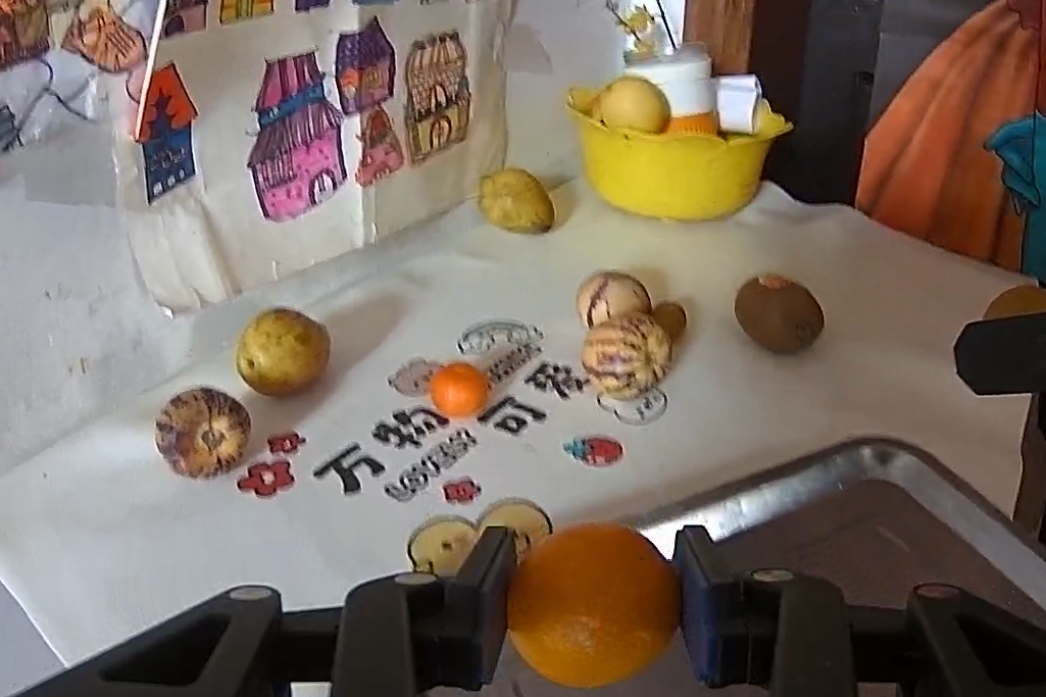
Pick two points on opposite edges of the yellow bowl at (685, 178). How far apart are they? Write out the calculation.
Real size ≈ 17.1 cm
Edge pixels: (582, 149), (762, 169)
Apparent size = √((762 - 582)² + (169 - 149)²) = 181 px
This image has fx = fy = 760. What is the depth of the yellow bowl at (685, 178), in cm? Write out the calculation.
Distance = focal length · real size / apparent size = 760 · 17.1 / 181 = 71.8 cm
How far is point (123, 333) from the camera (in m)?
0.410
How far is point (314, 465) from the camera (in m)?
0.391
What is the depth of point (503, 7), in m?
0.611
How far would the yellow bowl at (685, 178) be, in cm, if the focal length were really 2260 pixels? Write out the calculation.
Distance = focal length · real size / apparent size = 2260 · 17.1 / 181 = 213.5 cm
